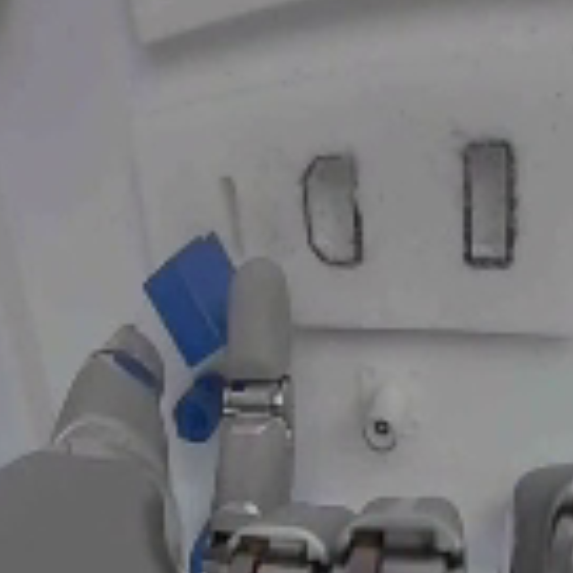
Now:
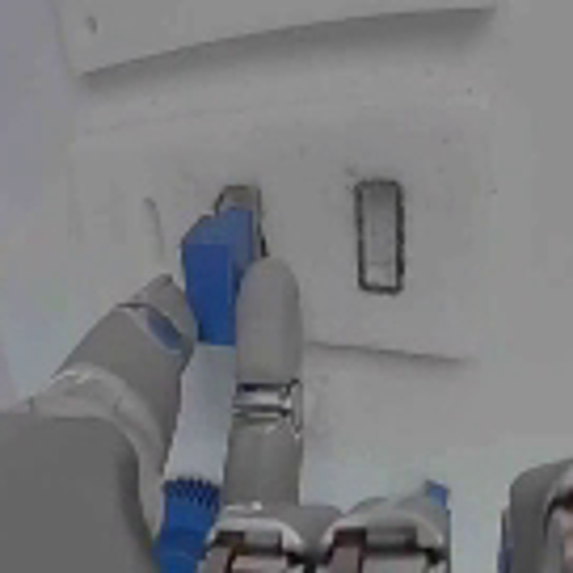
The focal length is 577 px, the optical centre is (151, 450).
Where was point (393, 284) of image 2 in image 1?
[502, 256]
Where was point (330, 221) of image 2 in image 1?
[434, 189]
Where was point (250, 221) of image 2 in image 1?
[343, 193]
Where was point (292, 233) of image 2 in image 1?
[392, 205]
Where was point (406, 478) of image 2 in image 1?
[504, 481]
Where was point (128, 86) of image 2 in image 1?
[202, 57]
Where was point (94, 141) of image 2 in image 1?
[164, 115]
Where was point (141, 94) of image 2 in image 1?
[216, 65]
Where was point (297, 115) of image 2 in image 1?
[397, 76]
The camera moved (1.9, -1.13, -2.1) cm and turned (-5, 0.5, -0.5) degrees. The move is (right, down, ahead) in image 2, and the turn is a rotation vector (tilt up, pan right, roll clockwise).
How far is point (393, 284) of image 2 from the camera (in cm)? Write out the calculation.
Same point in image 1: (502, 256)
Lens distortion: too large to triangulate
Estimated depth ≈ 13.1 cm
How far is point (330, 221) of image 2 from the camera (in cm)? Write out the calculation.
Same point in image 1: (434, 189)
Lens distortion: too large to triangulate
Estimated depth ≈ 13.2 cm
